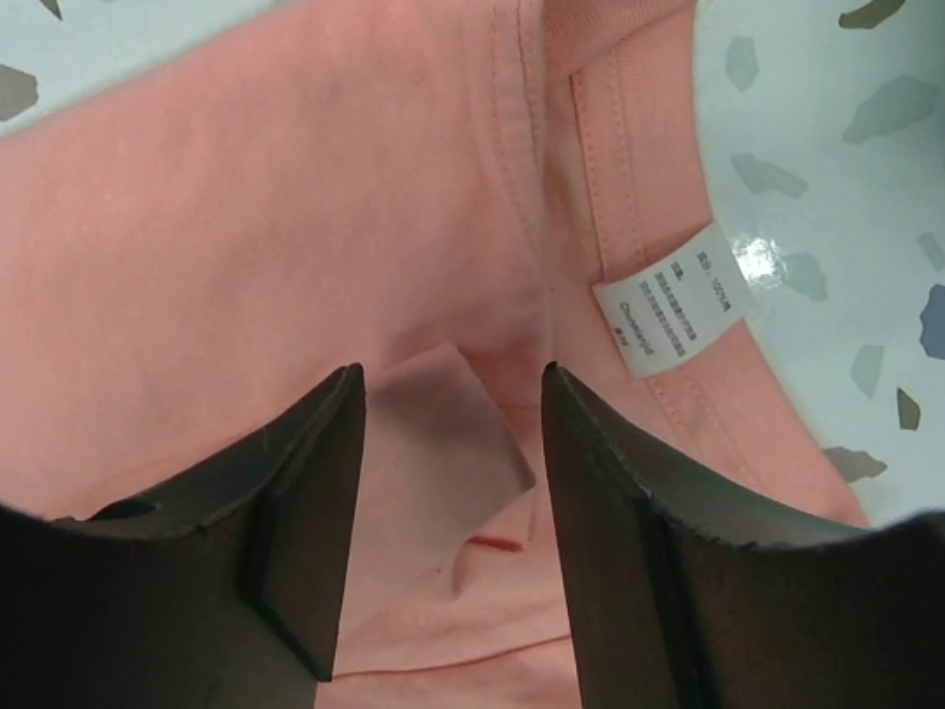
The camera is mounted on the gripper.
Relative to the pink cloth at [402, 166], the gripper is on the right.
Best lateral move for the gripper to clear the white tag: left.
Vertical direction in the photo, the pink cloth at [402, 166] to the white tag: down.
